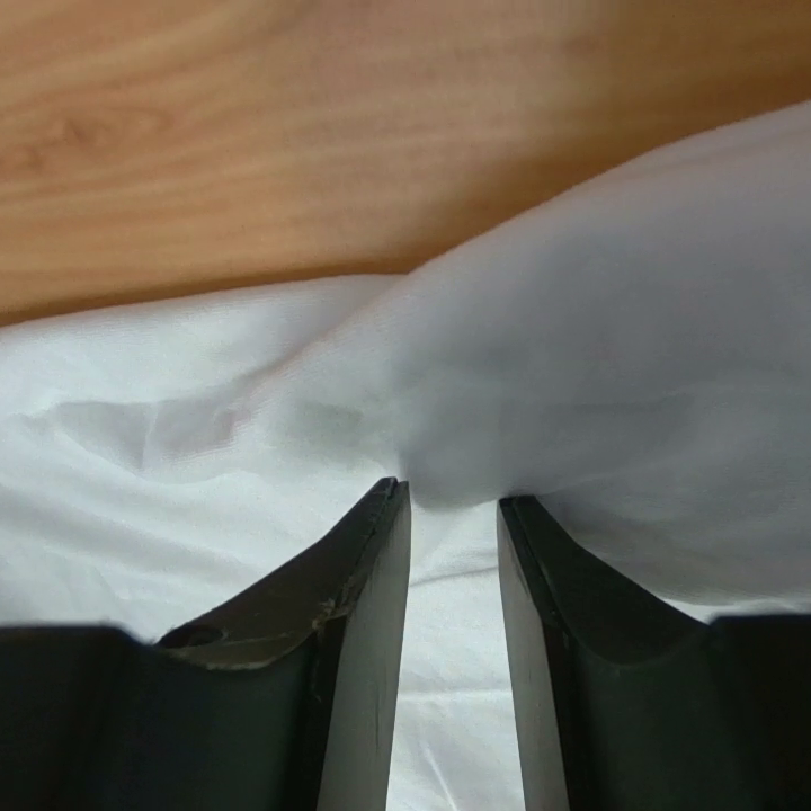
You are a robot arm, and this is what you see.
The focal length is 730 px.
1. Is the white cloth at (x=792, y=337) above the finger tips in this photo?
yes
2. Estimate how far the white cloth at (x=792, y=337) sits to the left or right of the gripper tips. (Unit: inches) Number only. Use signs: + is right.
1.7
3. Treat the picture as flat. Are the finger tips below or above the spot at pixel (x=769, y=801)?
above
